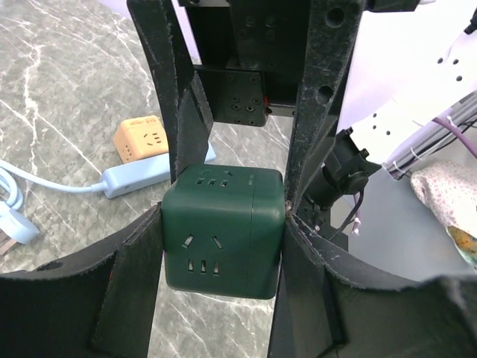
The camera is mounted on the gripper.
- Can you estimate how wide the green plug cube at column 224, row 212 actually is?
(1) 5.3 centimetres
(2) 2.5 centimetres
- (1)
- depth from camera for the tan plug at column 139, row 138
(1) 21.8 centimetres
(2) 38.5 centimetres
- (2)
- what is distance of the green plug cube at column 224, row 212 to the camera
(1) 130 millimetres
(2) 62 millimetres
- (1)
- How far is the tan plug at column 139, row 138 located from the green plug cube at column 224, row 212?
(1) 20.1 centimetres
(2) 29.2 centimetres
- (2)
